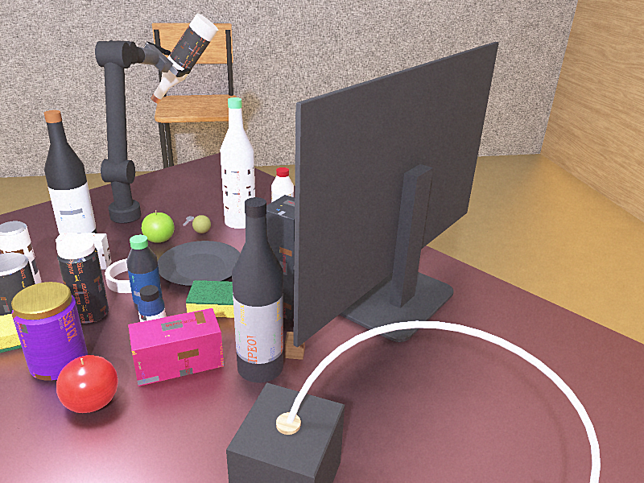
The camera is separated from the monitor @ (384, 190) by eight hundred seventy-nine millimetres.
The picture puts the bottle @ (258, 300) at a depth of seven hundred eighty-seven millimetres.
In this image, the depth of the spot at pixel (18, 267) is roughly nine hundred thirty-three millimetres.
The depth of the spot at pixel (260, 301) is seven hundred eighty-eight millimetres.
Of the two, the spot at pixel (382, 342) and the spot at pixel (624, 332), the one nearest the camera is the spot at pixel (382, 342).
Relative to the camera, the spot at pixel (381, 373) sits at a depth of eight hundred ninety-three millimetres.
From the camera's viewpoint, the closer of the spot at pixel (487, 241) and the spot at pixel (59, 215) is the spot at pixel (59, 215).
